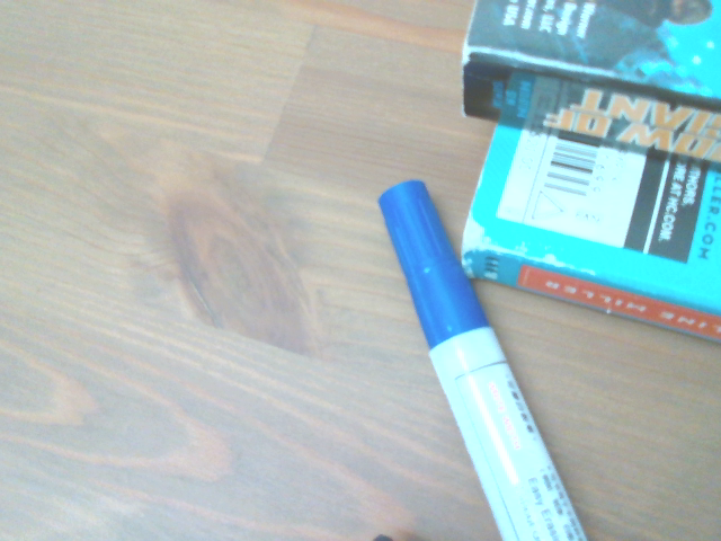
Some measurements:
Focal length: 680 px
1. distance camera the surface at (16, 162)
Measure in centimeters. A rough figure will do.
About 21 centimeters.
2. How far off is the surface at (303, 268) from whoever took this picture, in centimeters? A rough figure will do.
Estimated at 19 centimeters.
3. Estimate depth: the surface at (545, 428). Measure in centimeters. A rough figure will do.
That's 17 centimeters.
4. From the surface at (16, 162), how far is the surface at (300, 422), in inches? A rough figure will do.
I get 5 inches.
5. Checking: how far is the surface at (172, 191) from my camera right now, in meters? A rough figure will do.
It's about 0.20 meters away.
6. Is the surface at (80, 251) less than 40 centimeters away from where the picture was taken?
yes
